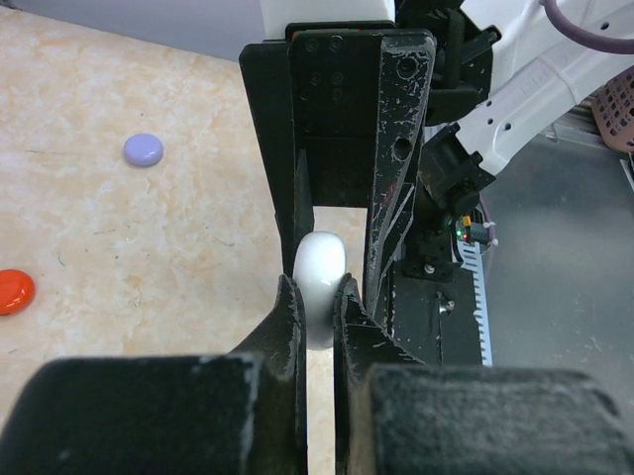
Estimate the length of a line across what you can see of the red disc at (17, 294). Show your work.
Actual span: about 4.3 cm
Endpoints: (17, 270), (17, 311)
Apparent span = 311 - 270 = 41 px
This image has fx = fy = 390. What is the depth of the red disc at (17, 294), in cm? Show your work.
Distance from the camera = focal length * actual span / apparent span = 390 * 4.3 / 41 = 40.9 cm
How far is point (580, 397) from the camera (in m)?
0.03
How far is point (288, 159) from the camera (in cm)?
17.5
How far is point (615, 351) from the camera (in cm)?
50.6
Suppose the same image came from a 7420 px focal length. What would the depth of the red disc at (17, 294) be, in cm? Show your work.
Distance from the camera = focal length * actual span / apparent span = 7420 * 4.3 / 41 = 778.2 cm
